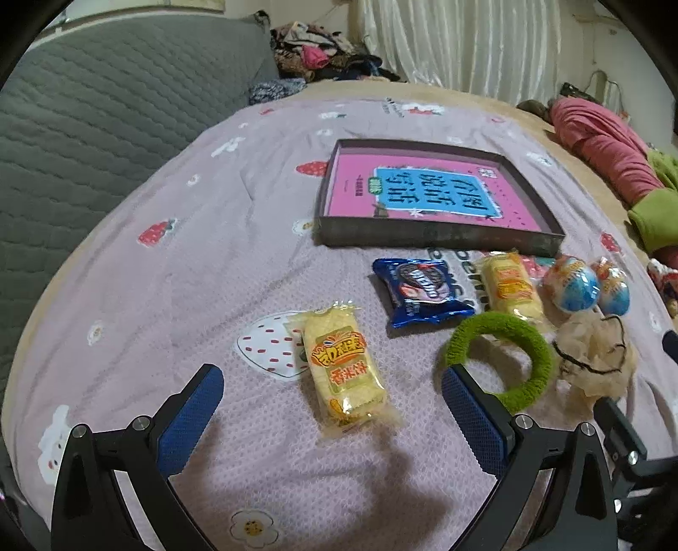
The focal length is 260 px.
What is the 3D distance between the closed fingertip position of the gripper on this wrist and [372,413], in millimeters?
46

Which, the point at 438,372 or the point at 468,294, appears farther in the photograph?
the point at 468,294

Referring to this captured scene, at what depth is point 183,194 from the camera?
355 millimetres

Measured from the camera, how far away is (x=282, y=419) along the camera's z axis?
154 millimetres

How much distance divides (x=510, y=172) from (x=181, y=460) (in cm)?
51.7

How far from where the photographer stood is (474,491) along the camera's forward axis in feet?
0.350

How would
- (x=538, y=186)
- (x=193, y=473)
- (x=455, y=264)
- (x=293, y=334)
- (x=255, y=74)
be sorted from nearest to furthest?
(x=193, y=473) → (x=293, y=334) → (x=455, y=264) → (x=538, y=186) → (x=255, y=74)

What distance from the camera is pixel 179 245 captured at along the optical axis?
27.2 centimetres

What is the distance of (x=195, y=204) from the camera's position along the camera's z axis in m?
0.331

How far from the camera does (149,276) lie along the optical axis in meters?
0.241

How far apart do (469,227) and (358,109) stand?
21.99 inches

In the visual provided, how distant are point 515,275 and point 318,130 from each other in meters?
0.477

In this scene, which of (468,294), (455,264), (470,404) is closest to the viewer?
(470,404)

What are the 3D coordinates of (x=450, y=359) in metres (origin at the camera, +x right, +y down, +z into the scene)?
(0.078, 0.047, 0.162)

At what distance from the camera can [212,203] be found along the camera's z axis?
1.079ft

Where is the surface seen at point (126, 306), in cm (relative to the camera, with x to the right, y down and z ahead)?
(-22.5, 1.8, 21.6)

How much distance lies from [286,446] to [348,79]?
1.896m

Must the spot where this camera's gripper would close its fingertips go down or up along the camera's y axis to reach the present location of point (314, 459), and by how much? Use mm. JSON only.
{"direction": "down", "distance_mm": 68}

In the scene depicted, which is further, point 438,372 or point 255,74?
point 255,74

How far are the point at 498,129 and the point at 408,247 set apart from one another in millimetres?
626

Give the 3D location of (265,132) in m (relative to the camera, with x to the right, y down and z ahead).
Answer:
(-0.157, -0.357, 0.503)

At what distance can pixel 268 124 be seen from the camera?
0.545m

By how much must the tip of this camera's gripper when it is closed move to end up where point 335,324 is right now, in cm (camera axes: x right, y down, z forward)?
(0.0, -1.2, 4.6)

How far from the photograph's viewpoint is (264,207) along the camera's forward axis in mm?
316

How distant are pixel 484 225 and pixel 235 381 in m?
0.270

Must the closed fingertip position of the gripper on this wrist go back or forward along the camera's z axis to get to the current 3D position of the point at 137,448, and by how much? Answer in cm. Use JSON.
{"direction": "back", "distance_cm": 8.2}

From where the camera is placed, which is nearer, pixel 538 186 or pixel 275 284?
pixel 275 284
